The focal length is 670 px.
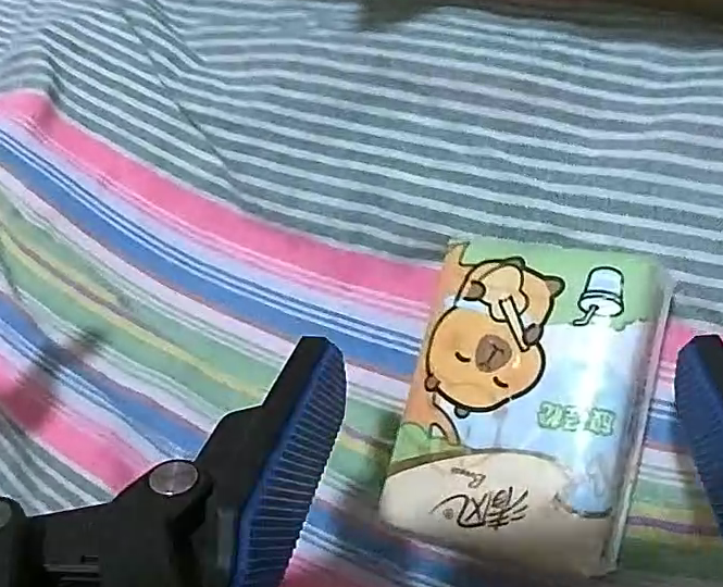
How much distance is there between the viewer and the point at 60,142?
0.210 metres

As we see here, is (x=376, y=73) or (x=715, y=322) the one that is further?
(x=376, y=73)

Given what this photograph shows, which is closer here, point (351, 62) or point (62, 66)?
point (351, 62)

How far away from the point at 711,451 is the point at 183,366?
0.128 metres

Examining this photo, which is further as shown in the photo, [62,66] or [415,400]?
[62,66]

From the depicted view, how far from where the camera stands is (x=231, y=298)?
0.185m

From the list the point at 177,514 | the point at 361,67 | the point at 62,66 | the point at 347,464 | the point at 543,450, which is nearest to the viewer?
the point at 177,514

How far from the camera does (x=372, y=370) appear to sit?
0.164m

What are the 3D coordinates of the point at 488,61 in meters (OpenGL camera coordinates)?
(0.032, 0.059, -0.161)

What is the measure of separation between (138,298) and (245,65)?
0.250 feet

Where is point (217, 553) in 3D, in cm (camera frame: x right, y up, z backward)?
(-1.9, -3.2, -7.8)

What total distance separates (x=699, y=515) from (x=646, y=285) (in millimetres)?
49

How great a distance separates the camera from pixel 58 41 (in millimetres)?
220

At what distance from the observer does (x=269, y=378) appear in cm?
17.1

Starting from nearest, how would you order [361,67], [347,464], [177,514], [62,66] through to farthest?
[177,514]
[347,464]
[361,67]
[62,66]

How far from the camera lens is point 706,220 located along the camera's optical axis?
0.431 feet

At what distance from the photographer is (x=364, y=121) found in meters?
0.172

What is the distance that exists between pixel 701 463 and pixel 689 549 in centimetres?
2.9

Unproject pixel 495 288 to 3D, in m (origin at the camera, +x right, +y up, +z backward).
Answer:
(0.027, 0.001, -0.132)

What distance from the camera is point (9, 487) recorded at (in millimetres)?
141

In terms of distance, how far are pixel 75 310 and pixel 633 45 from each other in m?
0.168

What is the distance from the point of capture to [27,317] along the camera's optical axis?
179 millimetres

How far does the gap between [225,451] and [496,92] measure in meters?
0.110
